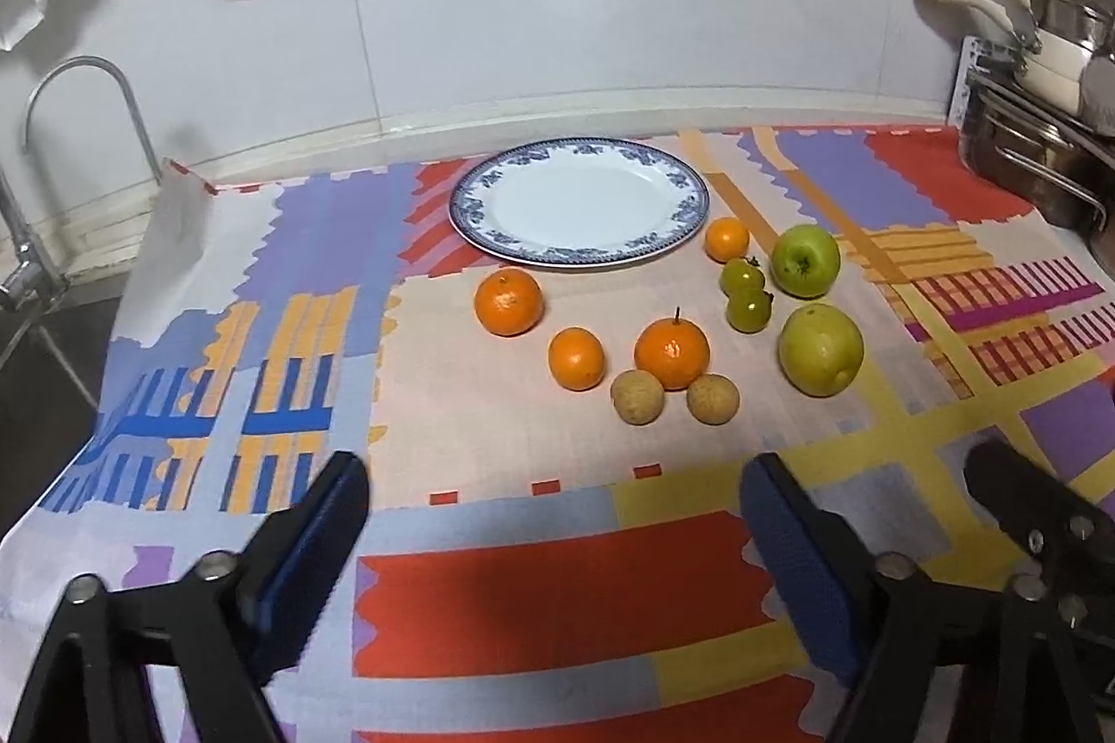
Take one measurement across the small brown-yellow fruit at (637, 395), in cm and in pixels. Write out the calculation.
True size ≈ 2.9 cm
Opposite edges: (625, 371), (650, 421)
Size in pixels = √((650 − 625)² + (421 − 371)²) = 56 px
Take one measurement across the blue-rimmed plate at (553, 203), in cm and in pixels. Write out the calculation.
True size ≈ 21.8 cm
Opposite edges: (449, 203), (708, 203)
Size in pixels = 708 − 449 = 259 px
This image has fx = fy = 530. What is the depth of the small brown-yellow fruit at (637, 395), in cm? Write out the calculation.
Depth = focal length × true size ÷ size in pixels = 530 × 2.9 ÷ 56 = 27.4 cm
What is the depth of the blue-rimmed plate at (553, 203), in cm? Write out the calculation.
Depth = focal length × true size ÷ size in pixels = 530 × 21.8 ÷ 259 = 44.6 cm
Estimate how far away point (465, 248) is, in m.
0.41
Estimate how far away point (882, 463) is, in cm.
23.4
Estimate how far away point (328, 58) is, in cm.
45.2
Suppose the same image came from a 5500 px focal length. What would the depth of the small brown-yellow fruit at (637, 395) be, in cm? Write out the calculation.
Depth = focal length × true size ÷ size in pixels = 5500 × 2.9 ÷ 56 = 284.8 cm
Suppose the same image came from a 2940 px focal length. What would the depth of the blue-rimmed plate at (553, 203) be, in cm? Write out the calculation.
Depth = focal length × true size ÷ size in pixels = 2940 × 21.8 ÷ 259 = 247.5 cm
